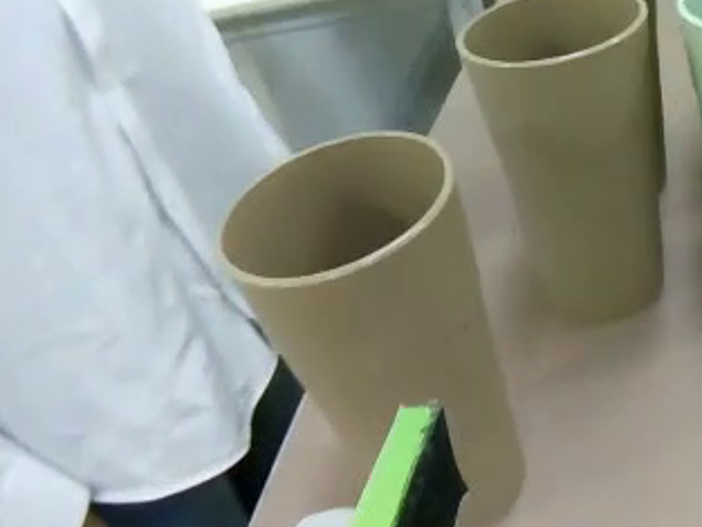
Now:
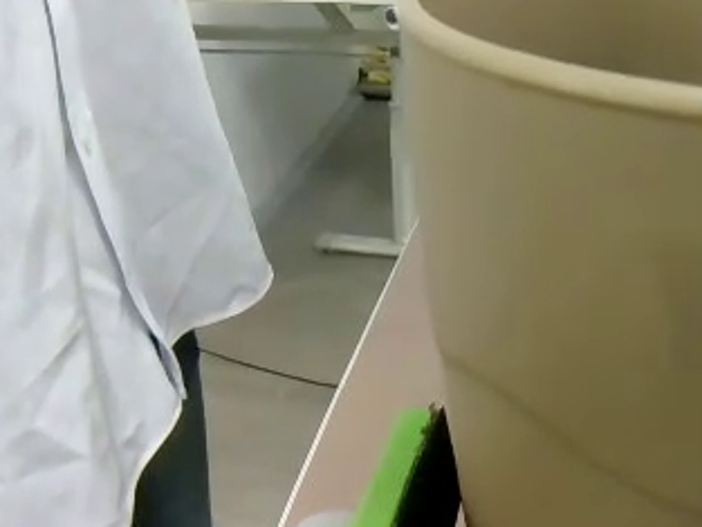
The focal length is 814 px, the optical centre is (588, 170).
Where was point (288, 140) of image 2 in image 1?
[386, 72]
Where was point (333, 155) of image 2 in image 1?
[432, 76]
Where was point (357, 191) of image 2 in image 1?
hidden
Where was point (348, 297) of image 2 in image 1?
hidden
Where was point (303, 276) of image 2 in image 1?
hidden
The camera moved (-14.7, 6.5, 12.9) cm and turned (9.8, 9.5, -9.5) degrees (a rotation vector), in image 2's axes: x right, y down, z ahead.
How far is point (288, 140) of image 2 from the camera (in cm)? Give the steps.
In image 1: (386, 72)
Lens distortion: too large to triangulate
Depth: about 232.2 cm
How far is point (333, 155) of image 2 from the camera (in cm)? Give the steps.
In image 1: (432, 76)
Lens distortion: too large to triangulate
Depth: about 262.7 cm
